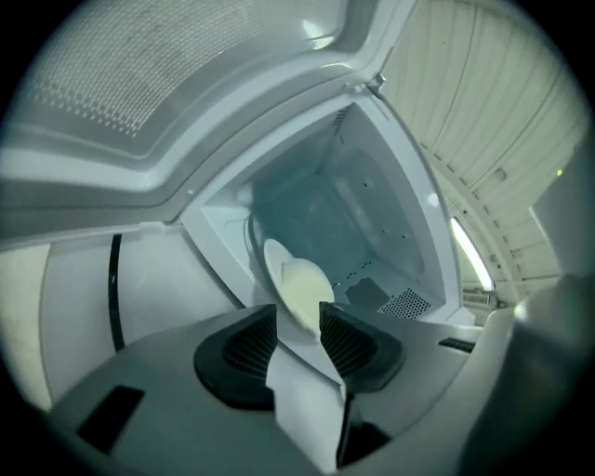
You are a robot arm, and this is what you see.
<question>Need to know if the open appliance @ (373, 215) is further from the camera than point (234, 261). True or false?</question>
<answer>True.</answer>
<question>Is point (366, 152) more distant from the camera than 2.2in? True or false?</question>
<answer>True.</answer>
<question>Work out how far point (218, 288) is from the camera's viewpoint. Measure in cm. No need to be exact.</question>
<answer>14</answer>
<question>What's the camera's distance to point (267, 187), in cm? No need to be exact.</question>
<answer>25</answer>
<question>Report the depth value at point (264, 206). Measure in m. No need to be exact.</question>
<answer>0.33</answer>
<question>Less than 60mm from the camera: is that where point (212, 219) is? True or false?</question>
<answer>False.</answer>
